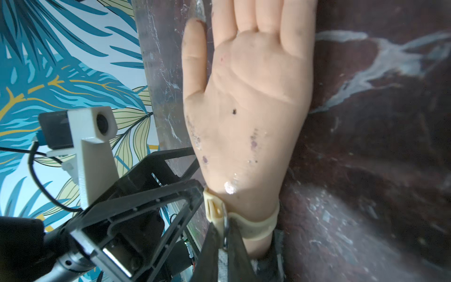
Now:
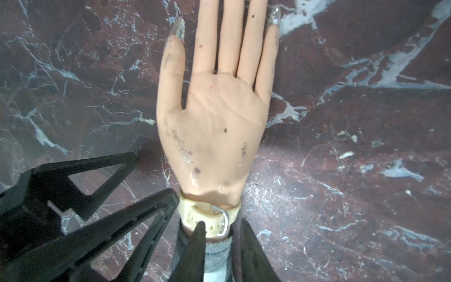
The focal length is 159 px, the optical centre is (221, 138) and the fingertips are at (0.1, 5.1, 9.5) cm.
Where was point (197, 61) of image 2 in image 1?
[214, 34]
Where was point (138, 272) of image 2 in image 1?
[164, 247]
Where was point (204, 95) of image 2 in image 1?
[215, 71]
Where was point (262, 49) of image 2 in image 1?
out of view
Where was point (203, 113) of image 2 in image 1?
[213, 93]
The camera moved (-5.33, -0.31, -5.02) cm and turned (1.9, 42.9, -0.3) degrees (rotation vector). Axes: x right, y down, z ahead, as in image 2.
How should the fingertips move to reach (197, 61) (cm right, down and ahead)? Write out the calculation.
In image 1: (214, 34)
Lens distortion: small
Corrected for the turn = (214, 34) rotated by (-1.9, -42.9, 0.3) degrees = (63, 0)
Shift in x = 63 - 197 = -134 px
Pixels from centre = 63 - 221 = -158 px
Depth = (focal length * move right - pixels from centre * move ahead) / shift = (159 * (-5.33) - (-158) * (-5.02)) / (-134) = (-847.47 - 793.16) / (-134) = -1640.63 / (-134) = 12.2 cm
Right of the camera: about -1.9 cm
Down from the camera: about -5.5 cm
From the fingertips = (right, down, depth) - fingertips = (-1.9, -5.5, 12.2) - (0.1, 5.1, 9.5) = (-2.0, -10.6, 2.7) cm
Between the fingers? no
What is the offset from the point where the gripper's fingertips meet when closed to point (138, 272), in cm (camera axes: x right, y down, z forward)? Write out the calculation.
In image 1: (164, 247)
Lens distortion: small
Corrected for the turn = (164, 247) rotated by (-1.9, -42.9, 0.3) degrees = (-99, 379)
Shift in x = -99 - 138 = -237 px
Pixels from centre = -99 - 221 = -320 px
Depth = (focal length * move right - pixels from centre * move ahead) / shift = (159 * (-5.33) - (-320) * (-5.02)) / (-237) = (-847.47 - 1606.4) / (-237) = -2453.87 / (-237) = 10.4 cm
Right of the camera: about -5.4 cm
Down from the camera: about 8.2 cm
From the fingertips = (right, down, depth) - fingertips = (-5.4, 8.2, 10.4) - (0.1, 5.1, 9.5) = (-5.5, 3.1, 0.9) cm
Between the fingers? no
